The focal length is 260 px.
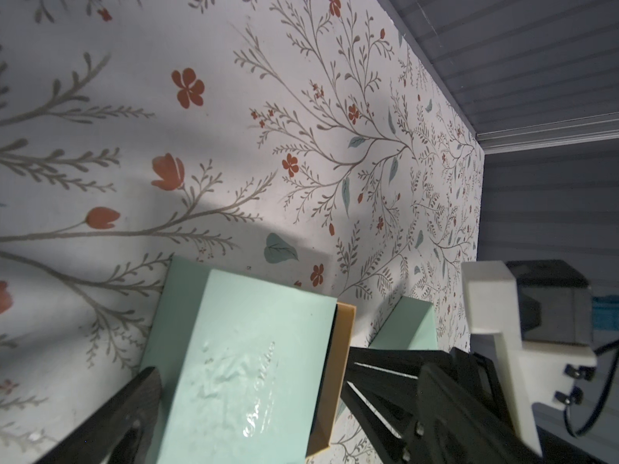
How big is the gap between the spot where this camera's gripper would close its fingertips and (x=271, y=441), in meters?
0.038

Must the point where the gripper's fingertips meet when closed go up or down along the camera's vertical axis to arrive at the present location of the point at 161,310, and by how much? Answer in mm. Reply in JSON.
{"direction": "up", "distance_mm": 19}

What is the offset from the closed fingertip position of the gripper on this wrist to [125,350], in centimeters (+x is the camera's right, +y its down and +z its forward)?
(-7.0, -0.3, 0.9)

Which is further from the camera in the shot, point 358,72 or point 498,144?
point 498,144

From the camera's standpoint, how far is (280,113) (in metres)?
0.163

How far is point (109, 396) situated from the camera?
3.96 inches

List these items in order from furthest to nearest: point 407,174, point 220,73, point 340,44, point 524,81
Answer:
point 524,81 → point 407,174 → point 340,44 → point 220,73

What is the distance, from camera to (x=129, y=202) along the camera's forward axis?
10.2cm

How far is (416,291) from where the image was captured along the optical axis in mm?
368

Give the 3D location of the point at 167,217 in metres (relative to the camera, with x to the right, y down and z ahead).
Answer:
(-0.065, -0.006, 0.114)

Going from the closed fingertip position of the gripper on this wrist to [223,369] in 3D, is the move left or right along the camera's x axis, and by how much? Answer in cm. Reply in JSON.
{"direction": "left", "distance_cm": 2.3}

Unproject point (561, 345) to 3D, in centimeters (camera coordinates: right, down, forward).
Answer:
(10.7, 4.6, 12.1)

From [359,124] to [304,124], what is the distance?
0.073 metres

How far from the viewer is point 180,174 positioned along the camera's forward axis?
118 millimetres

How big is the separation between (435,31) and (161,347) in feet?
1.454

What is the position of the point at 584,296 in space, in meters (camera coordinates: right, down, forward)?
(0.110, 0.024, 0.114)

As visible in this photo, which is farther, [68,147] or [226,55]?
[226,55]

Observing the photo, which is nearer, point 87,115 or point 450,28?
point 87,115

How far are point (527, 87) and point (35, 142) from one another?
629 millimetres

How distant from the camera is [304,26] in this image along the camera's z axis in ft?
0.576

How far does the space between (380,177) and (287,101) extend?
0.445 ft

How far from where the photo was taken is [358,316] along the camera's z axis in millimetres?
252

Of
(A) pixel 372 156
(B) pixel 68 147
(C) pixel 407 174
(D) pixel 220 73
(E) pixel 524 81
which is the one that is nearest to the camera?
(B) pixel 68 147

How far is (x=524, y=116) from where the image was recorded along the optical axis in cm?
57.0

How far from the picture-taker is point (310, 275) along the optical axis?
0.637 ft

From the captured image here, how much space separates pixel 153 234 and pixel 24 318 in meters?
0.048

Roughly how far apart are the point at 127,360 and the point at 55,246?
52 mm
